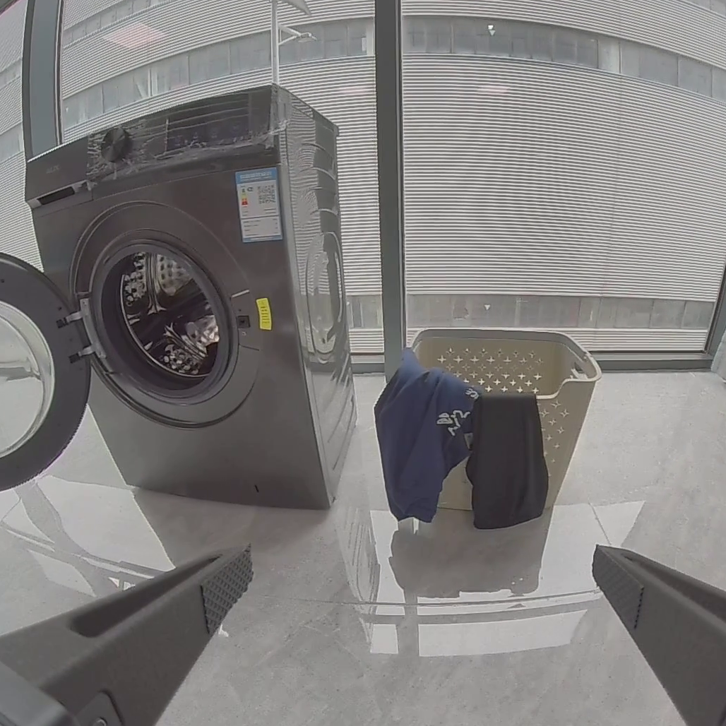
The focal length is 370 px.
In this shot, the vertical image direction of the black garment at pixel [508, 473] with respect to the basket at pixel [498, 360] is down.
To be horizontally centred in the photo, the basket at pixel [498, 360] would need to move left.
